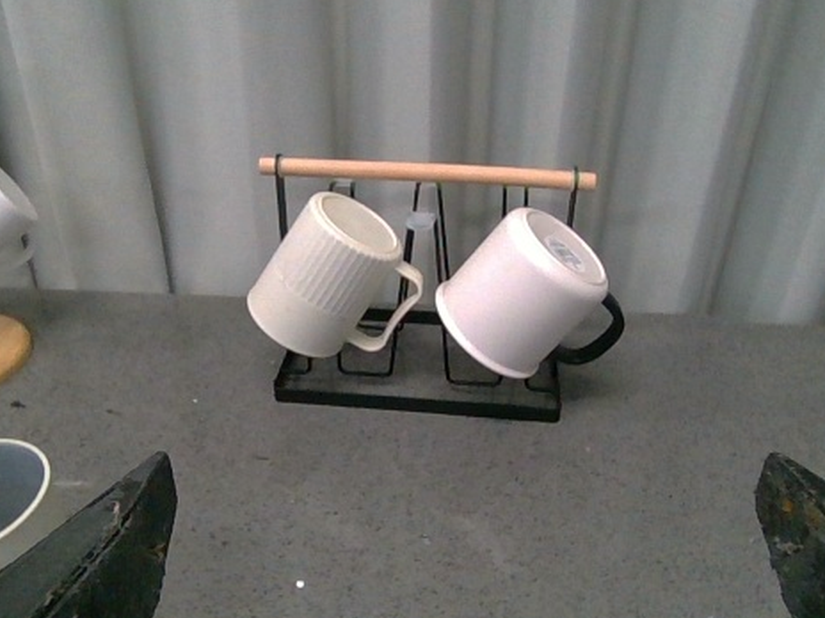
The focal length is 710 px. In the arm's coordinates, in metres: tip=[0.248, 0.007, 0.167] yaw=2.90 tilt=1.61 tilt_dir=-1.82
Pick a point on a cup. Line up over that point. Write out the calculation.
Cup: pixel (335, 260)
Where the gripper would land: below the picture
Error right in the picture ≈ -0.051 m
Error up in the picture ≈ 0.357 m
Picture right, in the arm's axes = (cos(yaw), sin(yaw)) = (cos(2.90), sin(2.90)) = (-0.971, 0.239)
Picture up, in the arm's axes = (-sin(yaw), cos(yaw)) = (-0.239, -0.971)
Move = error right × picture right + error up × picture up = -0.051 × (-0.971, 0.239) + 0.357 × (-0.239, -0.971) = (-0.036, -0.359) m
Goal = tip + move = (0.248, 0.007) + (-0.036, -0.359) = (0.212, -0.352) m
Length of the move = √((-0.036)² + (-0.359)²) = 0.361 m
Lined up before the move (within 0.02 m)? 0.361 ≥ 0.02, so no
